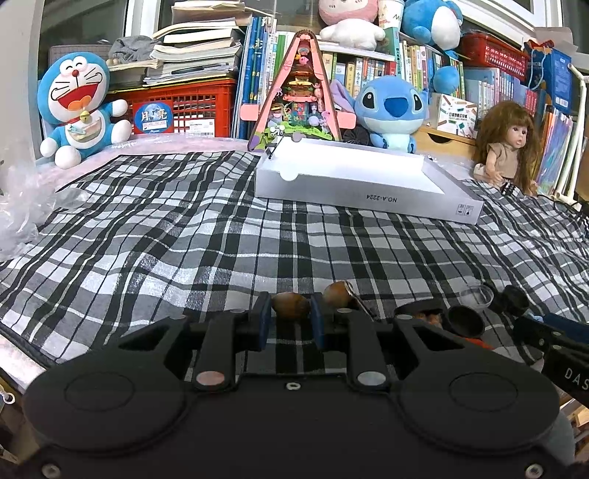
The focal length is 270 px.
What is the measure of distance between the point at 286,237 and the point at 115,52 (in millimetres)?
673

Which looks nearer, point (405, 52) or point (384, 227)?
point (384, 227)

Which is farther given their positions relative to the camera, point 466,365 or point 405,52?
point 405,52

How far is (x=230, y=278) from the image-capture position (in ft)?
0.637

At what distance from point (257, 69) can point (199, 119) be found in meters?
0.168

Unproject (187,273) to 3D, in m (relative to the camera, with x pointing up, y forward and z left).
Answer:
(-0.031, 0.193, 0.078)

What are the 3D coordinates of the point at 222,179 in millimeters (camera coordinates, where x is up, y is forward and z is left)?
(65, 332, 87)

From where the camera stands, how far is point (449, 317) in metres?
0.165

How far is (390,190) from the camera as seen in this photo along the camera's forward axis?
0.972 ft

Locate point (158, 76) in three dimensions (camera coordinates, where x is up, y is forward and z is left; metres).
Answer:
(0.345, 0.483, 0.297)

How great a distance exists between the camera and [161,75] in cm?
48.3

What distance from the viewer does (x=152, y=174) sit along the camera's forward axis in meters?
0.358

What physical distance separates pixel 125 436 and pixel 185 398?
0.018 m

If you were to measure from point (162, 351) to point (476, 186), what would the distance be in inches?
21.12

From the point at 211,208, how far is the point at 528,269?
365mm

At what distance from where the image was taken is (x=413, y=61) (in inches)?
21.57

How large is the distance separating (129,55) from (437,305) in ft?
2.487

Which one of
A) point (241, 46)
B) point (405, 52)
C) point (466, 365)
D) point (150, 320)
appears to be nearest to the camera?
point (466, 365)

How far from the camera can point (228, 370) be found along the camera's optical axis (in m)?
0.062

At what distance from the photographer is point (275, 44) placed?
1.618 feet

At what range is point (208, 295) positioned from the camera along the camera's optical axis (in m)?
0.178

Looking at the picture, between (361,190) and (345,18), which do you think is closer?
(361,190)

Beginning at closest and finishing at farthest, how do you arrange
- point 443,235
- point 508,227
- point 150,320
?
point 150,320 → point 443,235 → point 508,227
